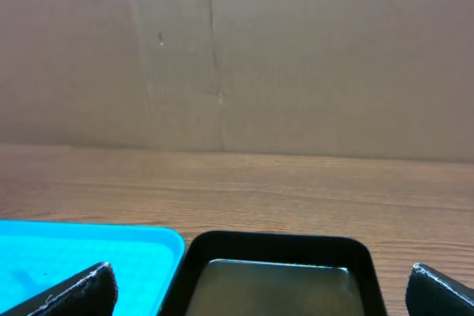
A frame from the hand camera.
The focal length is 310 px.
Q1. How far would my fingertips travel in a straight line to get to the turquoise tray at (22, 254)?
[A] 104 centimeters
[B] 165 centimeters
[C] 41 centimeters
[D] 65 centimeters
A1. C

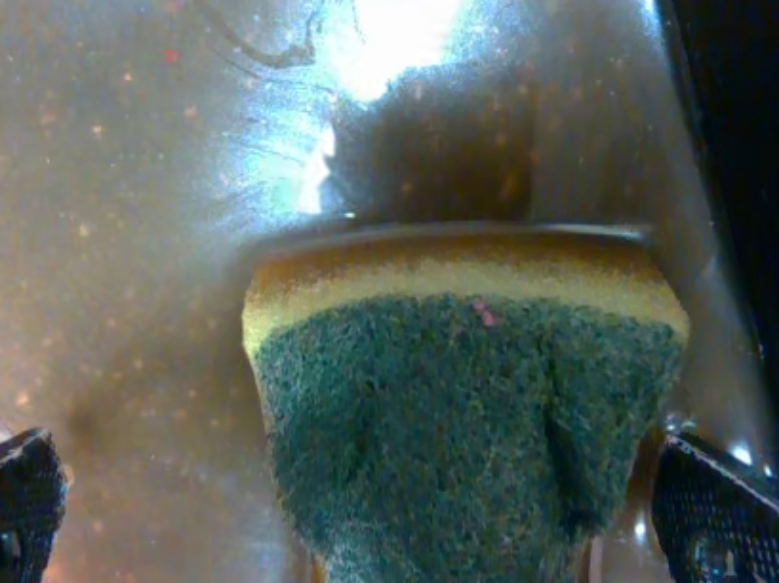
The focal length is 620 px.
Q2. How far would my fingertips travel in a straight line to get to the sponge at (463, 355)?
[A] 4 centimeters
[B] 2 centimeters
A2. A

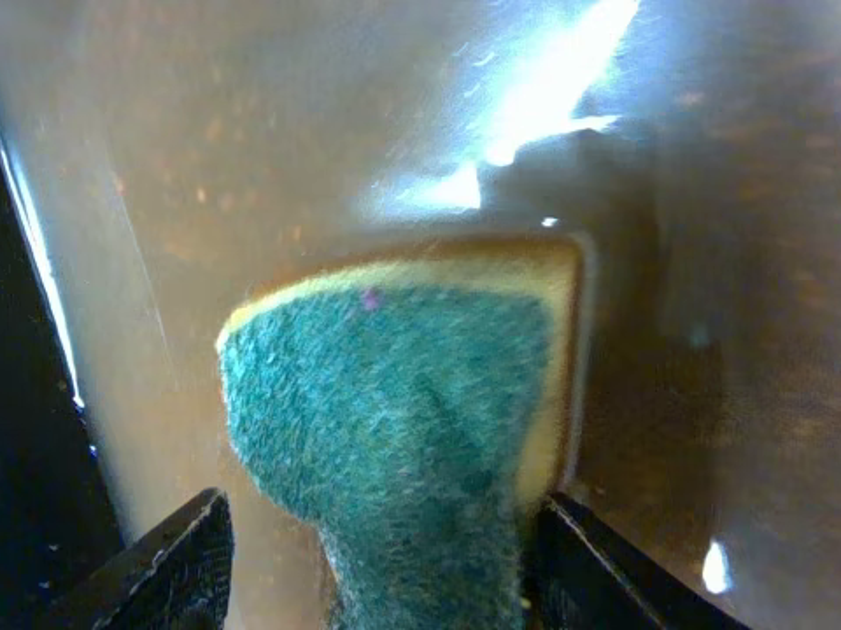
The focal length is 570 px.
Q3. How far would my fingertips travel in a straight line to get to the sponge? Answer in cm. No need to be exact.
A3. 3 centimeters

